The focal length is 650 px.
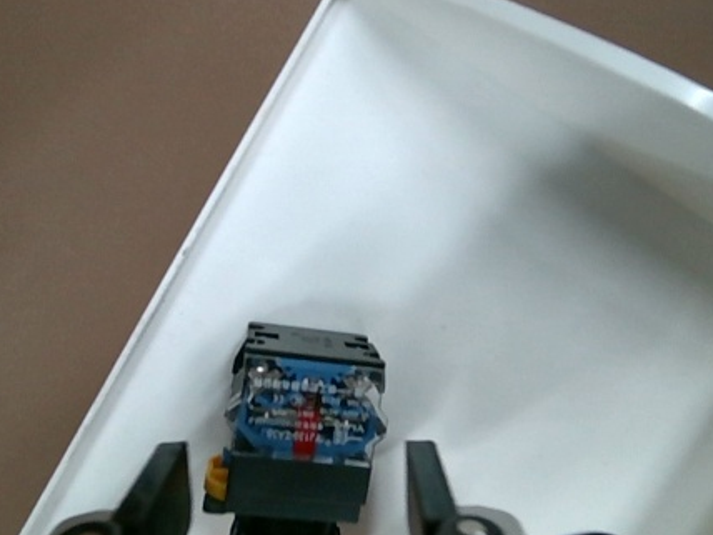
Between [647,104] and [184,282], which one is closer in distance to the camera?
[647,104]

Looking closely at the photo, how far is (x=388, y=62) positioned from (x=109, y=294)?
274 mm

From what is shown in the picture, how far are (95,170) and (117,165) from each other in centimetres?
1.3

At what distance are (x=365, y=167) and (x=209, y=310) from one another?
5.7 cm

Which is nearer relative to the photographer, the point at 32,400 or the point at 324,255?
the point at 324,255

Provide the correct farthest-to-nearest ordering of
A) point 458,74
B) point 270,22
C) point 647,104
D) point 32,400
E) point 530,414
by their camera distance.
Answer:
1. point 32,400
2. point 270,22
3. point 530,414
4. point 458,74
5. point 647,104

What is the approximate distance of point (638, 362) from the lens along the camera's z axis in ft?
0.636

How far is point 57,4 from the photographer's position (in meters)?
0.347

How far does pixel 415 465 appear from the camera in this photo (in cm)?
14.5

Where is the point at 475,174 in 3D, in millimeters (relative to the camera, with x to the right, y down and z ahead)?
(33, -26, 178)

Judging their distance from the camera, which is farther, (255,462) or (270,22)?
(270,22)

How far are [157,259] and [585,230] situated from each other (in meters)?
0.270

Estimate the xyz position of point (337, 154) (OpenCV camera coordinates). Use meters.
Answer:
(-0.005, -0.031, 0.172)

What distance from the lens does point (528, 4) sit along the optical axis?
1.242ft

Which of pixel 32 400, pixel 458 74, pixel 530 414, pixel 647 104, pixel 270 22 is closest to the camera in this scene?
pixel 647 104

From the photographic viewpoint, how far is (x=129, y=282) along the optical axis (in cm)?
38.1

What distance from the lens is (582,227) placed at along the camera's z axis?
18.2 cm

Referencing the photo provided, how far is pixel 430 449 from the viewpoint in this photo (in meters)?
0.152

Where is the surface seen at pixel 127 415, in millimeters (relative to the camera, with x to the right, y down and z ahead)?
(-63, 41, 177)

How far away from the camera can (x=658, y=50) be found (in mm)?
393

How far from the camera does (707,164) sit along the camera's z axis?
14.1 cm

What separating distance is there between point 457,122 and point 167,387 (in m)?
0.107

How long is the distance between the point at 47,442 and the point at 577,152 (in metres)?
0.359
